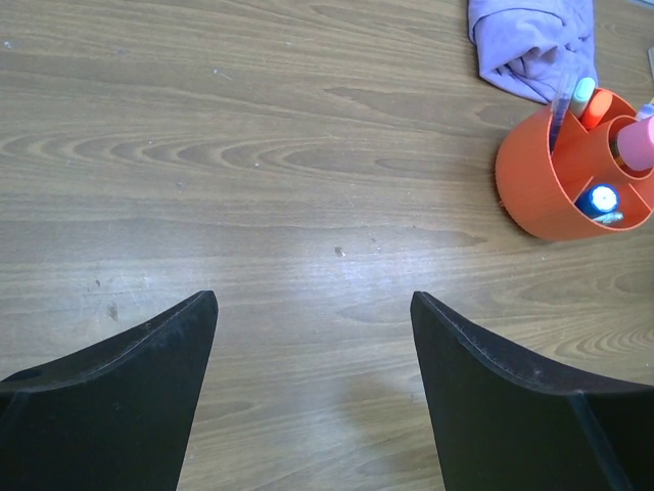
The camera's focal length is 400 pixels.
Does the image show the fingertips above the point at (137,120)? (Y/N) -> N.
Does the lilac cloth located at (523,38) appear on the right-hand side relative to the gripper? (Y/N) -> Y.
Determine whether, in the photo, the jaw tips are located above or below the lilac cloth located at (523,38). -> Below.
